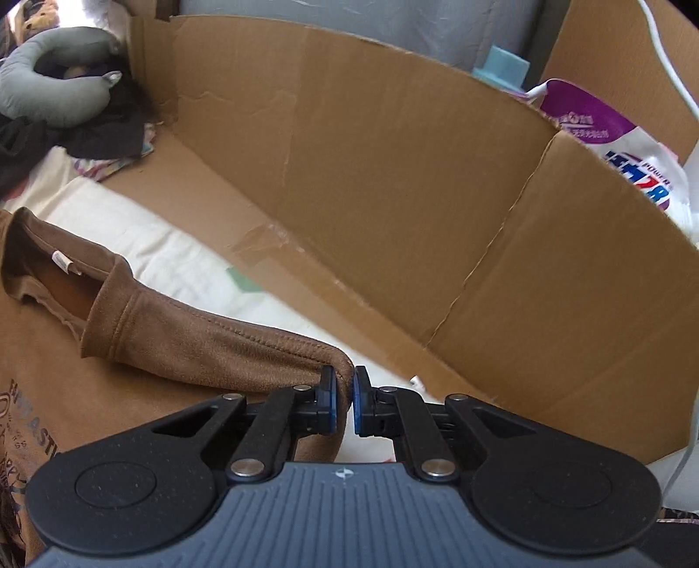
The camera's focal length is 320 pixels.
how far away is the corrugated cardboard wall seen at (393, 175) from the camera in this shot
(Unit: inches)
8.6 in.
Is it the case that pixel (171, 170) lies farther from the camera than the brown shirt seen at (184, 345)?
Yes.
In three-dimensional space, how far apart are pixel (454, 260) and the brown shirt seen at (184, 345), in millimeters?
180 mm.
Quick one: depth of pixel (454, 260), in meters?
0.217 m.
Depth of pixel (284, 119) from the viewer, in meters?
0.268 m.
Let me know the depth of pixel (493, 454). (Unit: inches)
2.3 in.
